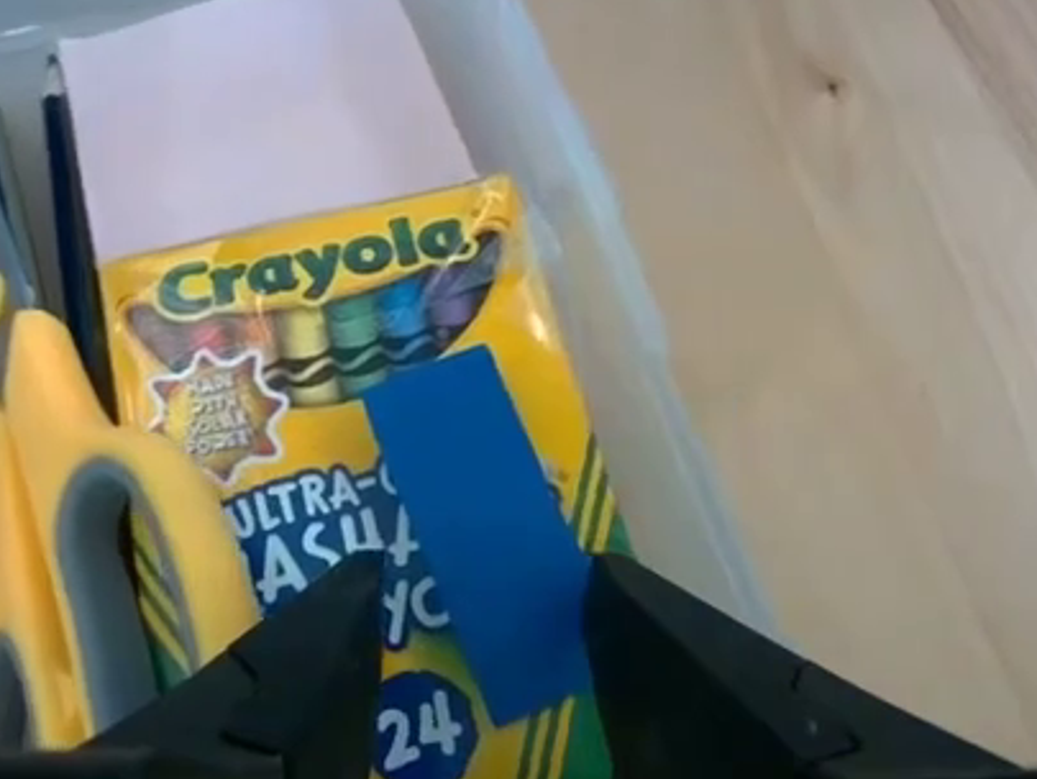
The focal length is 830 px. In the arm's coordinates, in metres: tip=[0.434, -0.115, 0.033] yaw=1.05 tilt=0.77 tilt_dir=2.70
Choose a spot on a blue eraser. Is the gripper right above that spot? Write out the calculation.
Blue eraser: at (477, 536)
Where the gripper would land: (488, 597)
Offset right in the picture ≈ -0.002 m
Offset up in the picture ≈ 0.005 m
Picture right, in the arm's axes = (cos(yaw), sin(yaw)) = (cos(1.05), sin(1.05)) = (0.498, 0.867)
Picture up, in the arm's axes = (-sin(yaw), cos(yaw)) = (-0.867, 0.498)
Move = offset right · picture right + offset up · picture up = -0.002 · (0.498, 0.867) + 0.005 · (-0.867, 0.498) = (-0.005, 0.001) m
New position = tip + move = (0.434, -0.115) + (-0.005, 0.001) = (0.429, -0.114) m
Distance to move = √((-0.005)² + 0.001²) = 0.005 m
Lined up (within 0.02 m)? 0.005 < 0.02, so yes
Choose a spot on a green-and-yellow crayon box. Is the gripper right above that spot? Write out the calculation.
Green-and-yellow crayon box: at (277, 316)
Where the gripper would land: (488, 597)
Offset right in the picture ≈ -0.028 m
Offset up in the picture ≈ 0.037 m
Picture right, in the arm's axes = (cos(yaw), sin(yaw)) = (cos(1.05), sin(1.05)) = (0.498, 0.867)
Picture up, in the arm's axes = (-sin(yaw), cos(yaw)) = (-0.867, 0.498)
Move = offset right · picture right + offset up · picture up = -0.028 · (0.498, 0.867) + 0.037 · (-0.867, 0.498) = (-0.046, -0.006) m
New position = tip + move = (0.434, -0.115) + (-0.046, -0.006) = (0.388, -0.121) m
Distance to move = √((-0.046)² + (-0.006)²) = 0.046 m
Lined up (within 0.02 m)? 0.046 ≥ 0.02, so no
